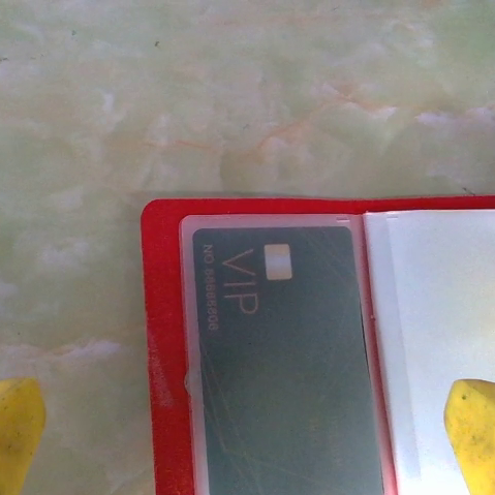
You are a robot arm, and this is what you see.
How far am I from the dark grey credit card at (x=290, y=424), measured at the fingertips? Reply in plain English.
Answer:
The distance from the fingertips to the dark grey credit card is 3.5 cm.
